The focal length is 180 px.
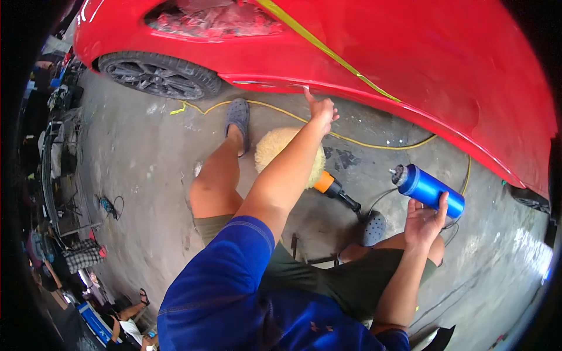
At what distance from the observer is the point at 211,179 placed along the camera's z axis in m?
0.42

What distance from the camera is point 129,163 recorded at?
98.4 centimetres

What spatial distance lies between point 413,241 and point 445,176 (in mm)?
651

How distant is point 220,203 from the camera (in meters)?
0.38

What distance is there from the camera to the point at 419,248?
280 mm

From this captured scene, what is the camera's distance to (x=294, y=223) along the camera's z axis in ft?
2.68

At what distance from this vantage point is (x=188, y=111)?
0.90 meters

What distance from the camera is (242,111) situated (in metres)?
0.78

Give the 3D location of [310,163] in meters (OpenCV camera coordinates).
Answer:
(0.053, -0.034, 0.411)

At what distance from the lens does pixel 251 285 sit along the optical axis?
19.6cm

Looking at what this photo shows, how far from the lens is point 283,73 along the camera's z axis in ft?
1.65

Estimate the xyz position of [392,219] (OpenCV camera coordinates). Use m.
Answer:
(0.499, 0.194, 0.735)

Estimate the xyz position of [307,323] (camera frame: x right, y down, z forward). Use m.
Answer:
(0.031, 0.228, 0.215)

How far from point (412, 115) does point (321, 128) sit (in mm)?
468

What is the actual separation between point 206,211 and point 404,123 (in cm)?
85.7

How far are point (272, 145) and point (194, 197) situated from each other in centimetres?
30.1

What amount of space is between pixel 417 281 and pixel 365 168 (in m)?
0.54

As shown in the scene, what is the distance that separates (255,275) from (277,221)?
127 millimetres
